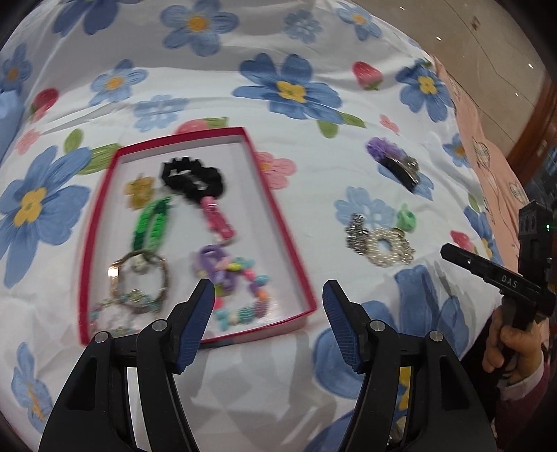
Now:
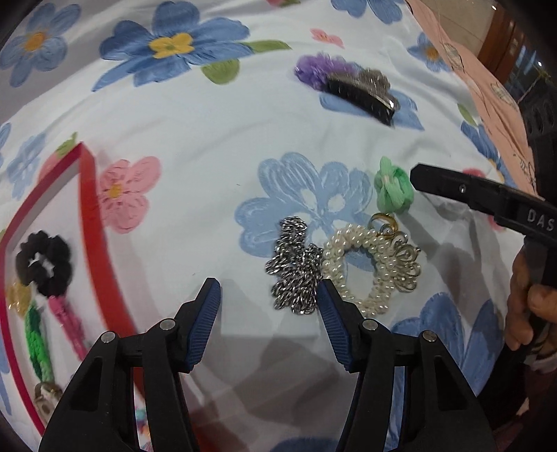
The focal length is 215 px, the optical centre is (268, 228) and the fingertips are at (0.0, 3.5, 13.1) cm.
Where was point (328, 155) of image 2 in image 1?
[377, 195]
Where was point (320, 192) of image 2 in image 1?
[372, 209]
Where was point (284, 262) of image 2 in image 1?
[353, 230]
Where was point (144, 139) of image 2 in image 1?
[284, 148]
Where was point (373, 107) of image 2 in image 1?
[405, 180]
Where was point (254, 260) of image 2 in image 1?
[340, 224]
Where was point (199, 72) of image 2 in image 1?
[315, 124]
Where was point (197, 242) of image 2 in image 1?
[316, 208]
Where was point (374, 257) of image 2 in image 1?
[391, 243]
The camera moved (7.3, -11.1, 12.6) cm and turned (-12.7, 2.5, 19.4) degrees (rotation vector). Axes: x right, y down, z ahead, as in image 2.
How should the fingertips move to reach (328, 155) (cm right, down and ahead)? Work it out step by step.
Same point in image 1: (377, 195)
Lens distortion: too large to triangulate
Estimated depth ≈ 16.8 cm
Right of the camera ≈ 5.0 cm
Down from the camera ≈ -6.1 cm
Offset = (right, down, depth) − fingertips = (5.0, -6.1, 16.8) − (0.0, 3.5, 13.1) = (5.0, -9.6, 3.7) cm
Between the fingers? no
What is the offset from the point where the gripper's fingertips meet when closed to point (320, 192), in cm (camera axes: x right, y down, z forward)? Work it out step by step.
Same point in image 1: (372, 209)
Lens distortion: too large to triangulate
Estimated depth ≈ 15.5 cm
Right of the camera ≈ 3.9 cm
Down from the camera ≈ -2.7 cm
Offset = (right, down, depth) − fingertips = (3.9, -2.7, 15.5) − (0.0, 3.5, 13.1) = (3.9, -6.2, 2.4) cm
Between the fingers? no
